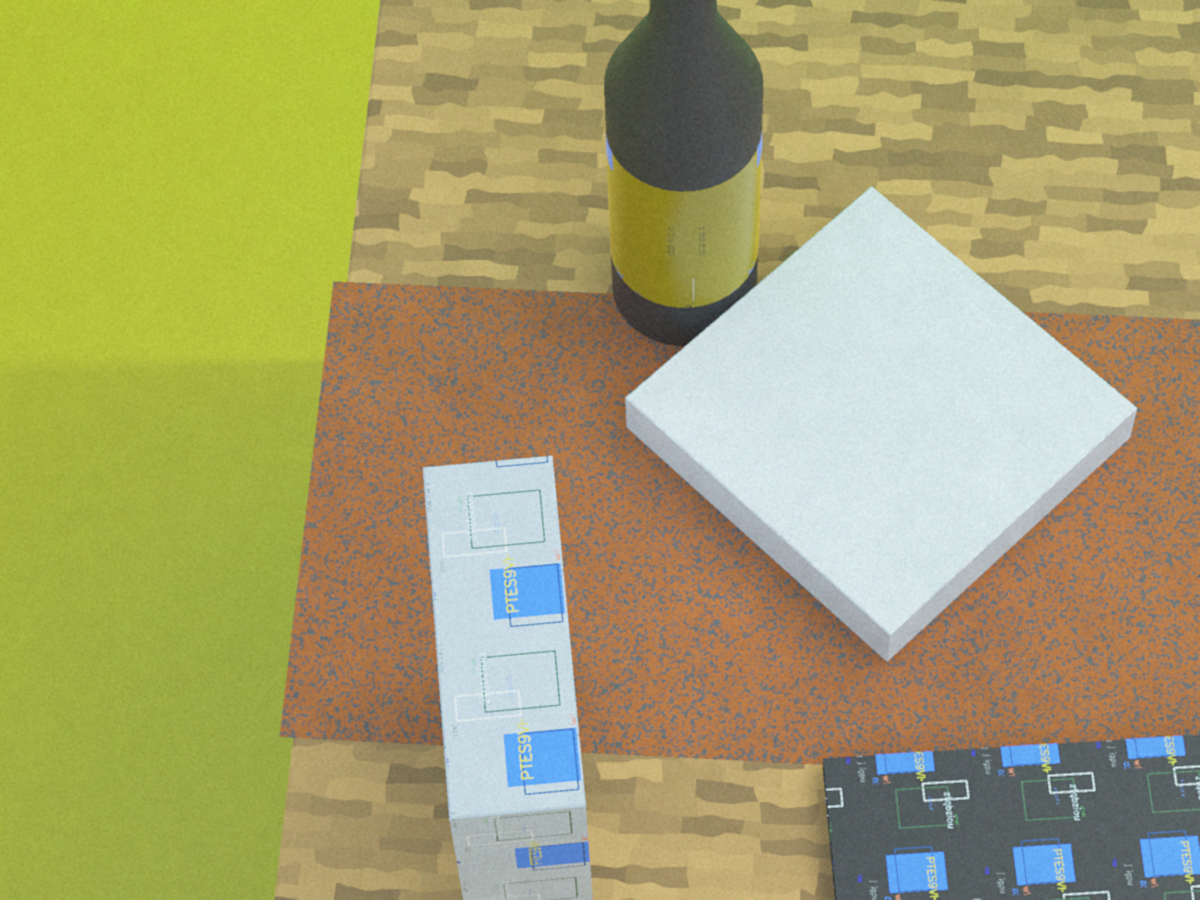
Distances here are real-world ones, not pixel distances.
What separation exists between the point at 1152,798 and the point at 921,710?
12.0cm

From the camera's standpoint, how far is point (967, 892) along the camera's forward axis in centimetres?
159.7

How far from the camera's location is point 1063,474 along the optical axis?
66.02 inches

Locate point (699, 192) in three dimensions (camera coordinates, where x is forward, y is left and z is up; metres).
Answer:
(1.623, -0.048, 0.123)

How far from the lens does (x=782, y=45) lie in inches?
72.44

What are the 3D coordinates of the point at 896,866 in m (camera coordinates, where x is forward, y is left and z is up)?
(1.604, -0.141, -0.197)

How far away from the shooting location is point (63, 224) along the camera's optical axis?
2637 mm

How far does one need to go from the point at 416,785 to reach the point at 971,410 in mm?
334

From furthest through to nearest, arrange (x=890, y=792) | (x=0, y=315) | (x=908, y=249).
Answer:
(x=0, y=315)
(x=908, y=249)
(x=890, y=792)

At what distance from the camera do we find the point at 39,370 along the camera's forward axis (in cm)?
257.6

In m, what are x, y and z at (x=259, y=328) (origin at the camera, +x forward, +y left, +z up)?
(2.589, 0.260, 0.093)

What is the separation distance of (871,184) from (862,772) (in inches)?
13.46

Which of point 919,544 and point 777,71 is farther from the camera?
point 777,71

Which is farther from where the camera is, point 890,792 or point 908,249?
point 908,249

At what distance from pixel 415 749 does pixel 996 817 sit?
28.3 cm

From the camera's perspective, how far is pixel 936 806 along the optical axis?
5.308 feet

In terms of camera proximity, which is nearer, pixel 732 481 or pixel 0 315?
pixel 732 481

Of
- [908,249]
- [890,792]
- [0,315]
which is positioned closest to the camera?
[890,792]

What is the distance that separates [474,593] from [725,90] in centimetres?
28.7

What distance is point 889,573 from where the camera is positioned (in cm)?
165.4

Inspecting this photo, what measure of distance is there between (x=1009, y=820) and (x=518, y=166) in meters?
0.450

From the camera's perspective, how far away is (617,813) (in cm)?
163.4

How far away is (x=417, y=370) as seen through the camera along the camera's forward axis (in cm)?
175.1
